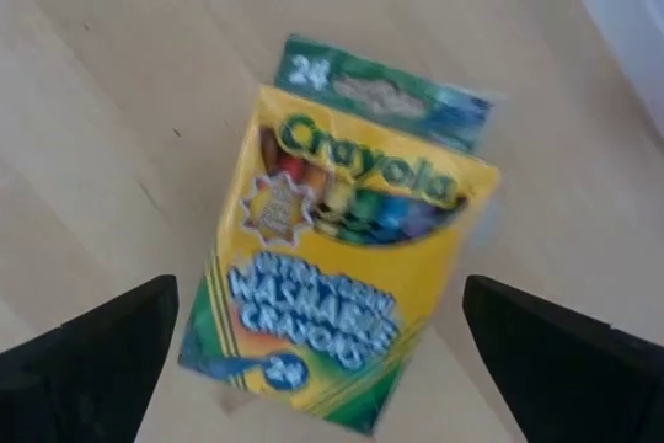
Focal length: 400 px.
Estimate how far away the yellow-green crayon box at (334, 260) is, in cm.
12.8
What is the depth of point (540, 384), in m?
0.08
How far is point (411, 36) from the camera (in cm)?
12.7
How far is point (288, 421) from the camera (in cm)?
16.8
